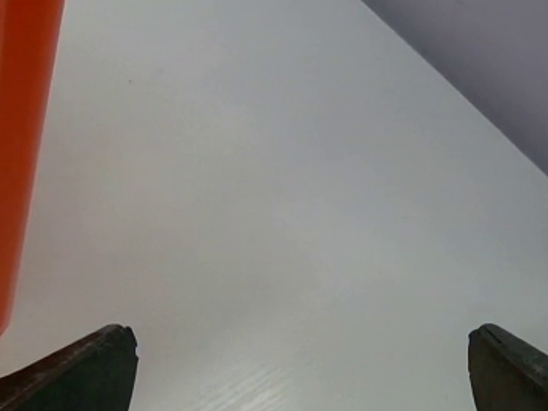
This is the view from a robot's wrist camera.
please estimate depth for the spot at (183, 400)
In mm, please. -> 413 millimeters
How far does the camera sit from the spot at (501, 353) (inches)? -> 4.4 inches
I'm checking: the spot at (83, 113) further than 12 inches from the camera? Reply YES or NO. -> YES
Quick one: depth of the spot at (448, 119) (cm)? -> 78.2 centimeters
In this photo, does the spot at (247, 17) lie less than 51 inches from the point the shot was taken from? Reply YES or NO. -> YES
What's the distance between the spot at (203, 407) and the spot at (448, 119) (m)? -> 0.525 meters
